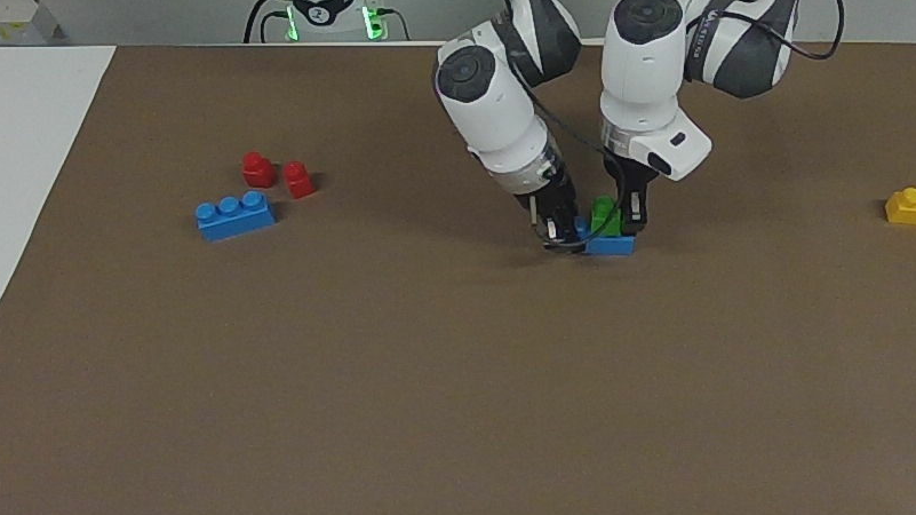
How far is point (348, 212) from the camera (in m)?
1.037
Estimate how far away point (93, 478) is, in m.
0.816
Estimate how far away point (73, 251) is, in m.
0.983
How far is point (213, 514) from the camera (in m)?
0.796
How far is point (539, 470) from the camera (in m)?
0.830
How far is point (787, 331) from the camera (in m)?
0.939
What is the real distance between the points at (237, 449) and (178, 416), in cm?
8.9
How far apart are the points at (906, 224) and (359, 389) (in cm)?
80.1
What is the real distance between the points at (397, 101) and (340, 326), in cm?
40.2
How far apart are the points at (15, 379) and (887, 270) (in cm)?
115.9
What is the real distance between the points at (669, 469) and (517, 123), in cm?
45.0
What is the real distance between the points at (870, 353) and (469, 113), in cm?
61.4
